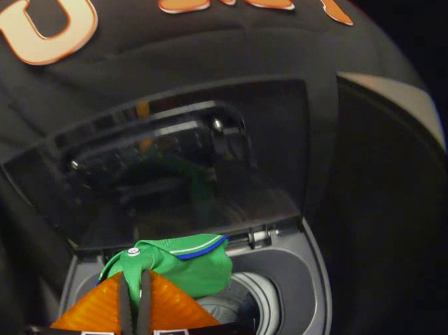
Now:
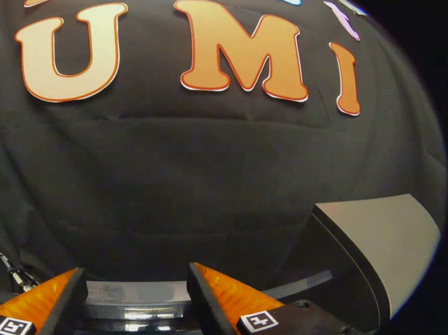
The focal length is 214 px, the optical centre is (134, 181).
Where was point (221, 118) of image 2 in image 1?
[216, 31]
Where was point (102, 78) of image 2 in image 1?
[87, 27]
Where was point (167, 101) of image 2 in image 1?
[156, 26]
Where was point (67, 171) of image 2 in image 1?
[89, 119]
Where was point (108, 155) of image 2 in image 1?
[121, 92]
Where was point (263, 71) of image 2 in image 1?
out of view
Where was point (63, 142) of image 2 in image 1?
[75, 92]
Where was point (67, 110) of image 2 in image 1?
[67, 64]
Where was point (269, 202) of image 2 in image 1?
[300, 109]
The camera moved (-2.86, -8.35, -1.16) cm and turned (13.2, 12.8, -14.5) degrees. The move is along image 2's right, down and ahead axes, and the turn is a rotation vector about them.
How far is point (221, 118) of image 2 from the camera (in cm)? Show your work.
Same point in image 1: (216, 31)
Lens distortion: too large to triangulate
Depth by eye ≈ 47.8 cm
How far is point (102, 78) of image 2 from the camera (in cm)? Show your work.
Same point in image 1: (87, 27)
Lens distortion: too large to triangulate
Depth by eye ≈ 46.4 cm
